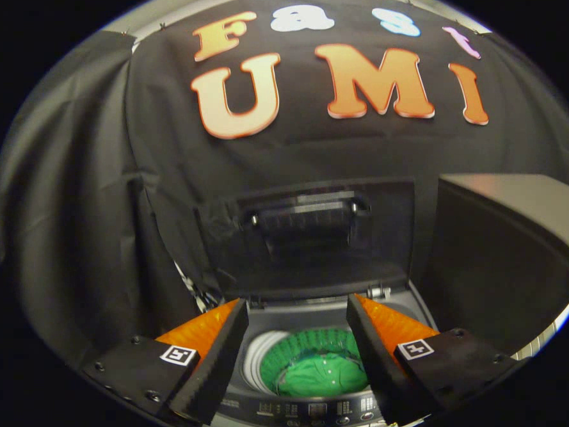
Query: For this image, determine the depth of the lid seen at (321, 236). Reply in plain English.
Result: The lid seen at (321, 236) is at a depth of 12.8 in.
Query: I'm wondering how far the lid seen at (321, 236) is from the point at (368, 203). Reply in plain English.
Result: The 3D distance between the point at (368, 203) and the lid seen at (321, 236) comes to 3.8 in.
Query: Could you estimate how far the point at (361, 228) is from the camera? Reply in plain English.
Result: The camera is separated from the point at (361, 228) by 12.6 in.
Query: If you measured from the camera, would the point at (141, 212) or the point at (368, 203) be closer? Reply in plain English.
Result: Weighing the point at (141, 212) against the point at (368, 203) for camera distance, the nearer is the point at (368, 203).
Query: Which is the more distant of the point at (160, 216) and the point at (272, 63)? Reply in plain English.
Result: Comparing the point at (272, 63) and the point at (160, 216), the more distant object is the point at (160, 216).
